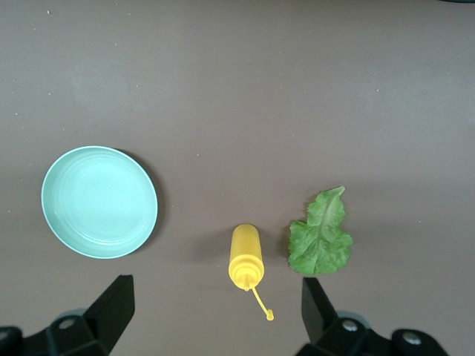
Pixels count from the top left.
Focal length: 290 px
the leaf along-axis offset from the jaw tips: 0.331 m.
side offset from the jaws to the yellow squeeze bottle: Right 0.022 m.
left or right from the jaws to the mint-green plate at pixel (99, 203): Left.
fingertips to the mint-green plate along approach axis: 0.343 m.
